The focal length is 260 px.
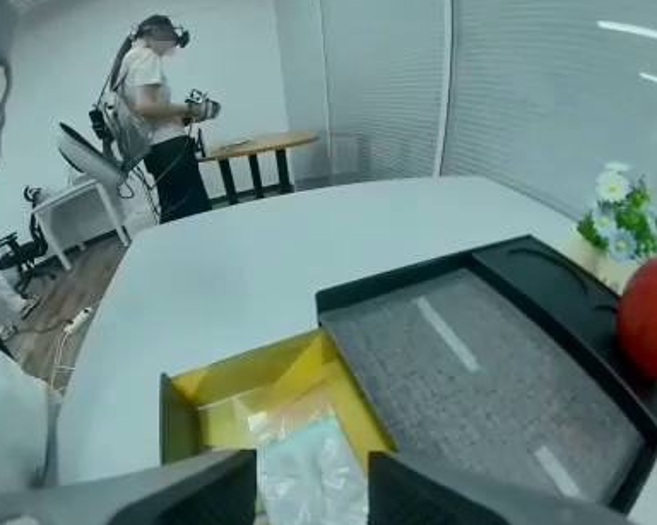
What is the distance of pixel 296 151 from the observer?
2.710 m

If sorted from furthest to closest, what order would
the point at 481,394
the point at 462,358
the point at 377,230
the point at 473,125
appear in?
the point at 473,125, the point at 377,230, the point at 462,358, the point at 481,394

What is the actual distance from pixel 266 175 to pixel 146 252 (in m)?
2.949

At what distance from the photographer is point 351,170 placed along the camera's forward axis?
1730 mm

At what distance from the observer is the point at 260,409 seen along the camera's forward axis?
0.560ft

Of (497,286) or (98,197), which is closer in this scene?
(497,286)

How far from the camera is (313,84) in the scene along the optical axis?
1.898m

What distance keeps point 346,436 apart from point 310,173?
8.362ft

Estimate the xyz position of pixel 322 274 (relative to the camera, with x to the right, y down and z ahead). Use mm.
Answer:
(-8, 15, 335)

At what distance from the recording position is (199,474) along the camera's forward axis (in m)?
0.058

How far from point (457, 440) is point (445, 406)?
0.064ft

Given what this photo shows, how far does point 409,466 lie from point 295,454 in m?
0.095

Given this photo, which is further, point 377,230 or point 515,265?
point 377,230

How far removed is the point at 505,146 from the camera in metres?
0.723

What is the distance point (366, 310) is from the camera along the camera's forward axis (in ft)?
0.598

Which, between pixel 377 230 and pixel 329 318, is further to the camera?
pixel 377 230

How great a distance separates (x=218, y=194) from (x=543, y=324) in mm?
3399

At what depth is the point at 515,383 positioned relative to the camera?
124 millimetres

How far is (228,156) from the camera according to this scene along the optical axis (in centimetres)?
149.5

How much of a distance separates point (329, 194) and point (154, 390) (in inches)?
21.05

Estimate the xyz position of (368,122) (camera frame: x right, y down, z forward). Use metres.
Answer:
(0.223, -0.778, 1.401)

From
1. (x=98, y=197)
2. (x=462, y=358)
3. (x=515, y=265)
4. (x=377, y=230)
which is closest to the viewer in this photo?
(x=462, y=358)

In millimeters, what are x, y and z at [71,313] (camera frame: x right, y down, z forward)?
(-2034, 292, 1476)
